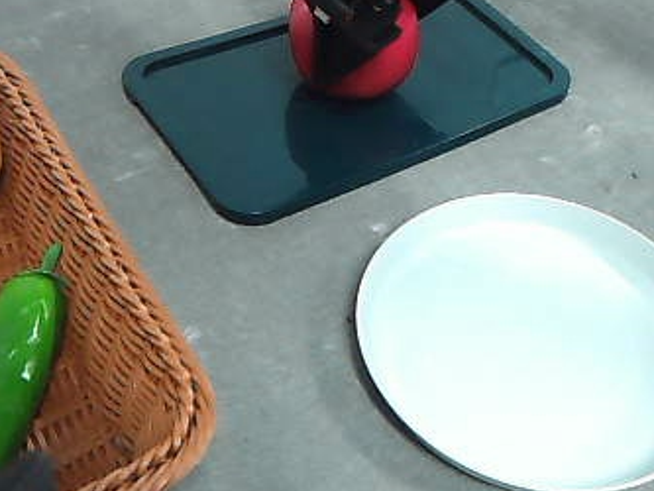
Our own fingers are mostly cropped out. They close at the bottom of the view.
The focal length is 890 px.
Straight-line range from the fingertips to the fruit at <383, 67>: 0.444 m.
